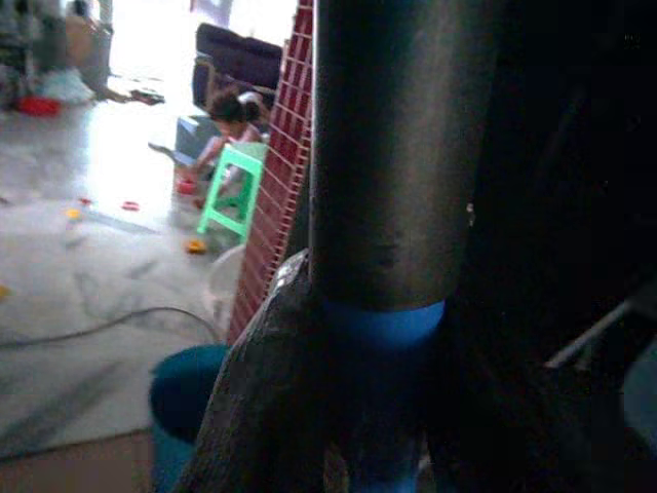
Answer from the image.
Looking at this photo, what's the depth of the spot at pixel [360, 456] in inches?
About 3.1 in from the camera.

I'm checking: the blue-and-dark handle further than 4 in from the camera?
Nope.

Need depth of the spot at pixel [377, 409] from the camera. Report lengths in inches.
It's roughly 2.8 in from the lens.

